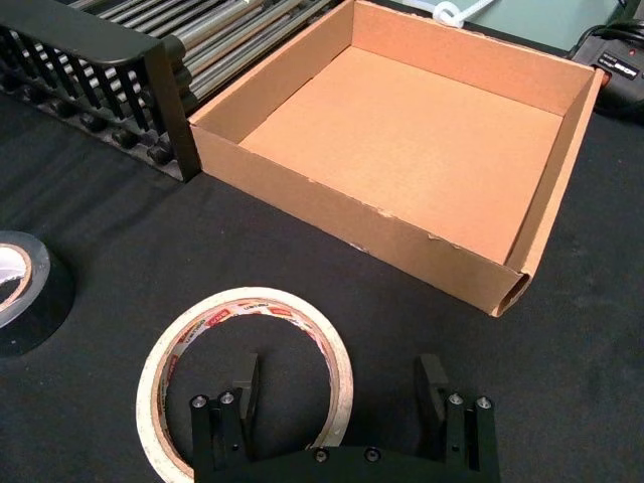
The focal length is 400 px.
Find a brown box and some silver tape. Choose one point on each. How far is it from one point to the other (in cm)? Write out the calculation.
Brown box: at (332, 215), depth: about 21.7 cm
Silver tape: at (25, 292), depth: about 17.7 cm
Difference across the image: about 14.4 cm
Depth difference = 21.7 - 17.7 = 4.0 cm
Straight-line distance = sqrt(difference across the image^2 + depth difference^2) = sqrt(14.4^2 + 4.0^2) = 14.9 cm
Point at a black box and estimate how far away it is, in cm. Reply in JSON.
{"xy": [102, 41], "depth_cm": 18.6}
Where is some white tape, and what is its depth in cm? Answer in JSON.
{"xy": [264, 300], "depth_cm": 19.7}
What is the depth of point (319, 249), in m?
0.224
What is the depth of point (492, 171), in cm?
26.4
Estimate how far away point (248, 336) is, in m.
0.192
